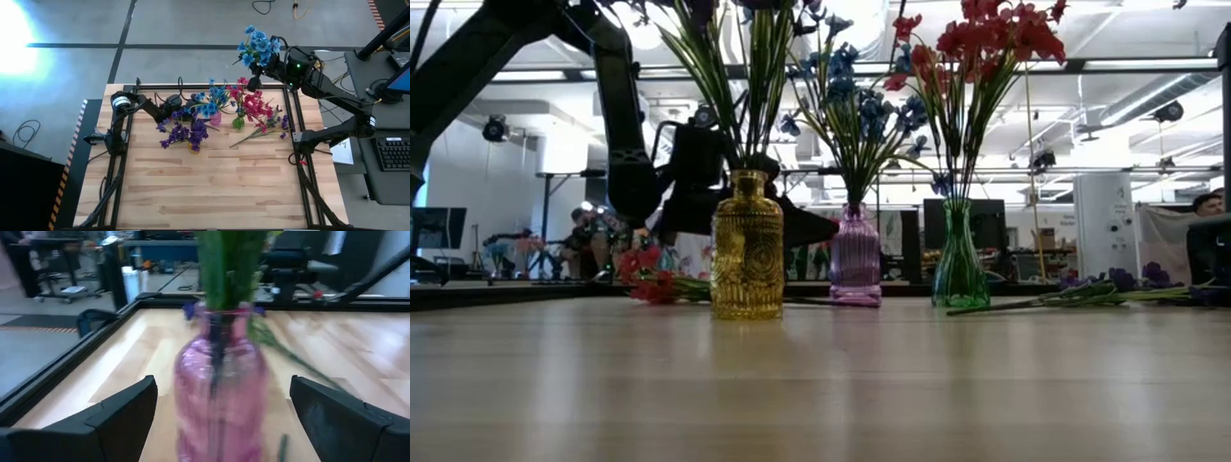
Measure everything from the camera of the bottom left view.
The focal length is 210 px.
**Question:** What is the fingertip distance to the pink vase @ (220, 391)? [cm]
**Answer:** The gap from the gripper tips to the pink vase @ (220, 391) is around 0.6 centimeters.

